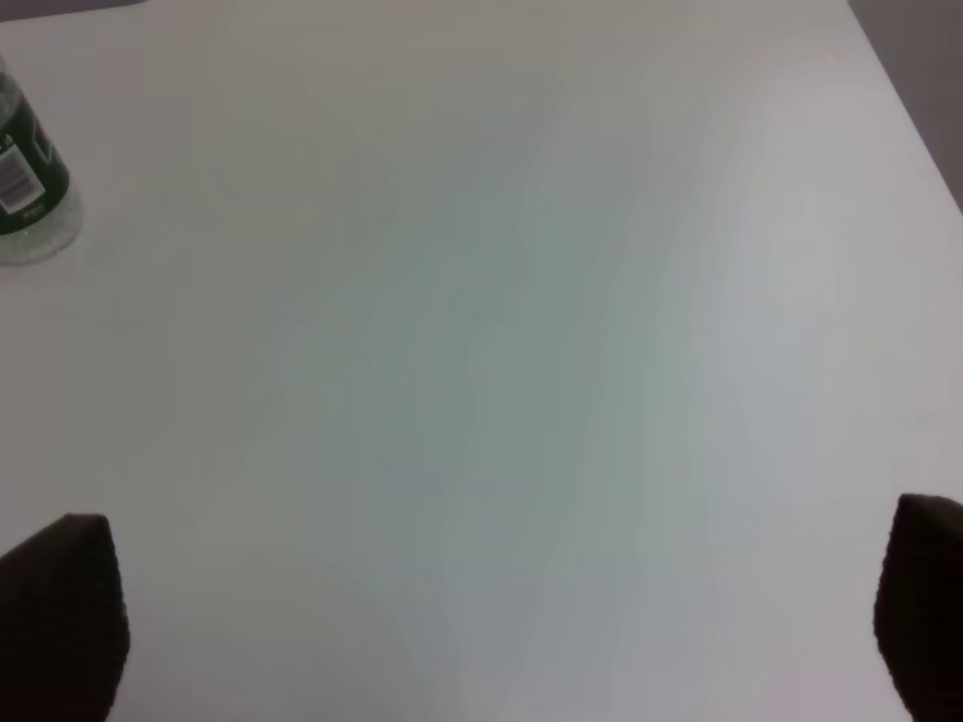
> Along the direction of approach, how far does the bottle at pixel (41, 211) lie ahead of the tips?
0.361 m ahead.
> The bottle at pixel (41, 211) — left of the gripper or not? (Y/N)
Y
